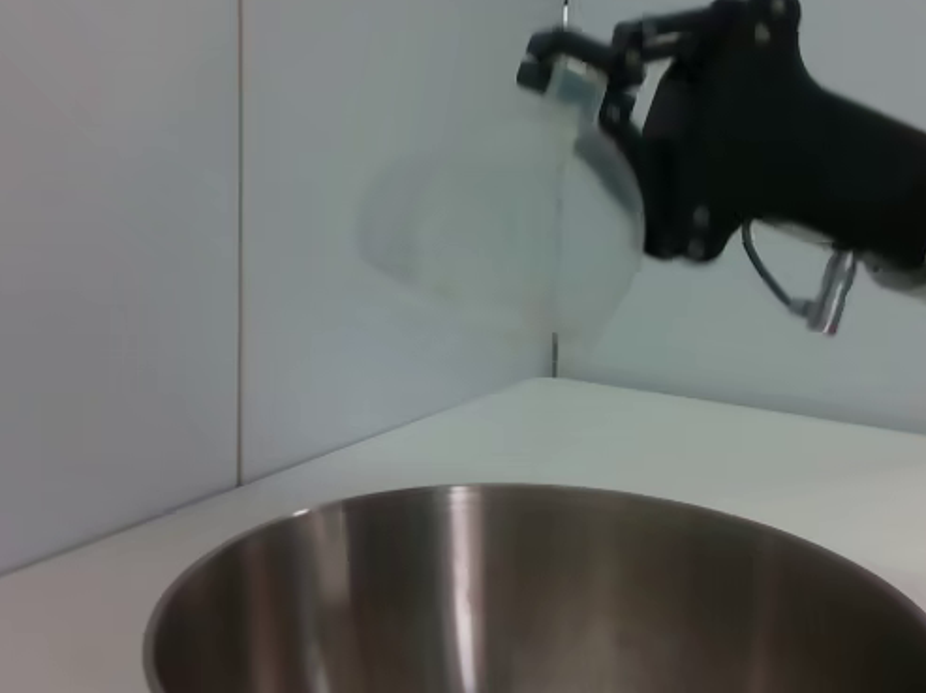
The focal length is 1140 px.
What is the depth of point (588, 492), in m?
0.419
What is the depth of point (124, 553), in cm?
59.4
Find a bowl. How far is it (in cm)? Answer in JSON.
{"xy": [556, 583], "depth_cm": 41.1}
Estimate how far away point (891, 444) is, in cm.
84.0
